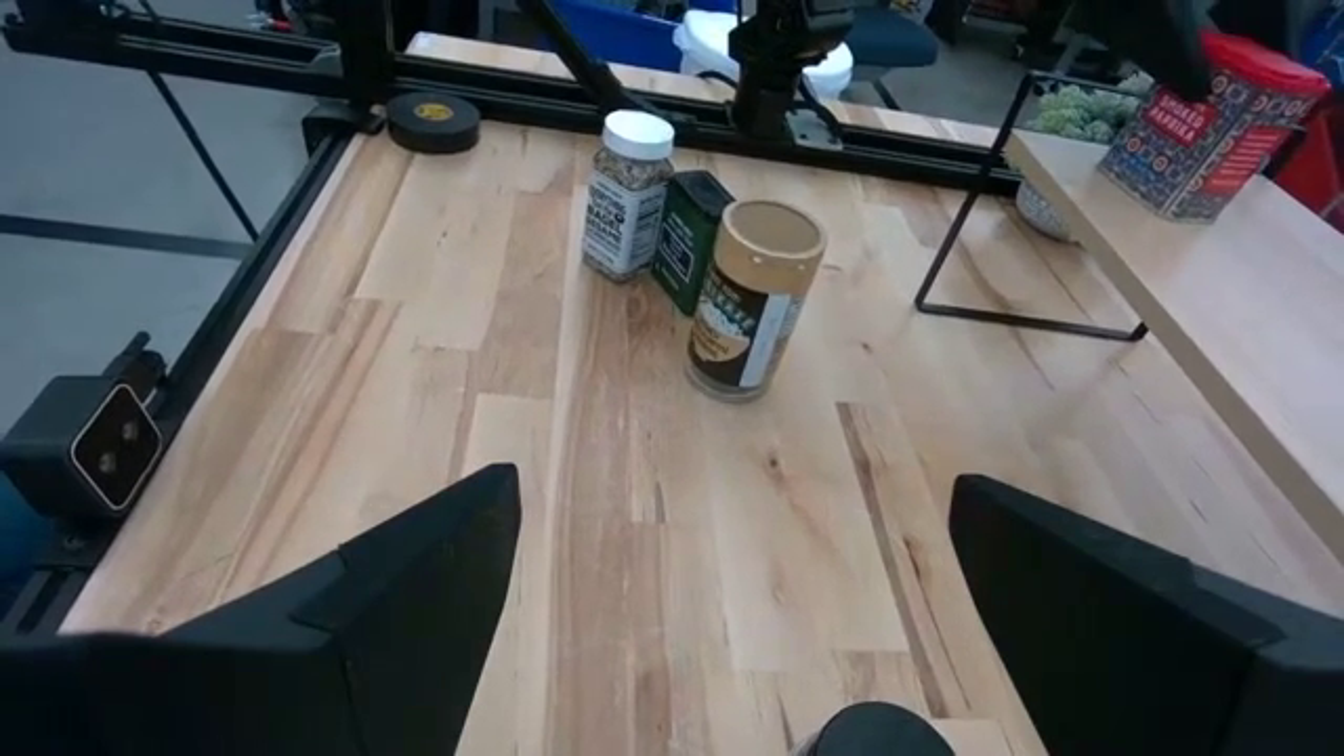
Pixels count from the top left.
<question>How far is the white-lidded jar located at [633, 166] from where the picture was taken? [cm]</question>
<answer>43.0 cm.</answer>
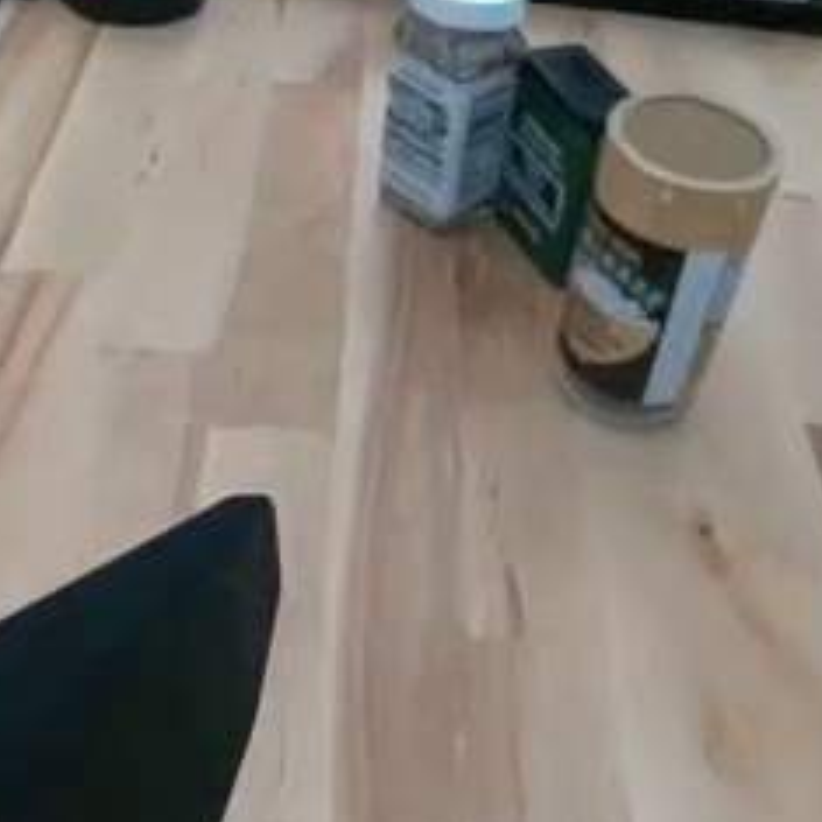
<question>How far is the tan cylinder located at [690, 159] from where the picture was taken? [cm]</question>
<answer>37.6 cm.</answer>
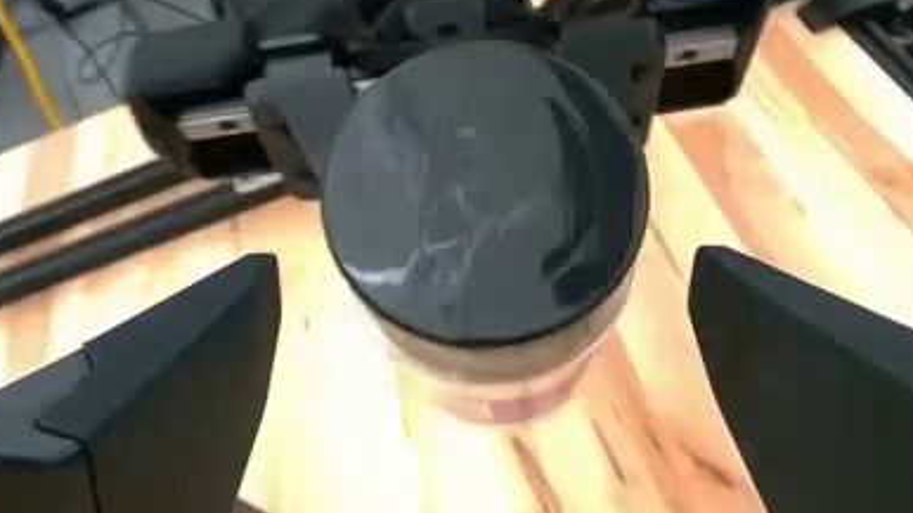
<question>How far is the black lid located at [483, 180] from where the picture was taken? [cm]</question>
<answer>11.0 cm.</answer>
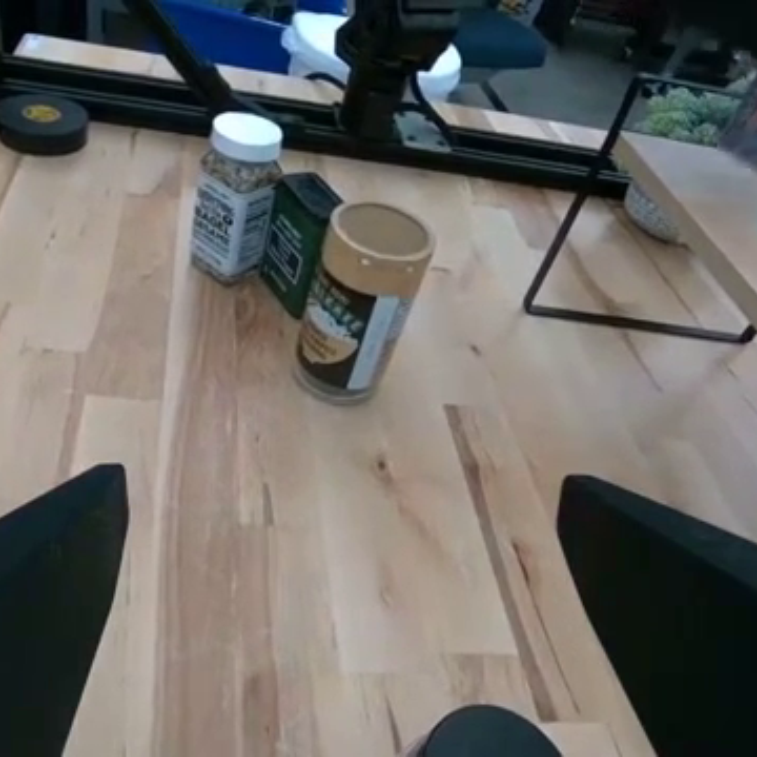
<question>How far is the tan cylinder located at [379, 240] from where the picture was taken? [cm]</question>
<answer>37.0 cm.</answer>
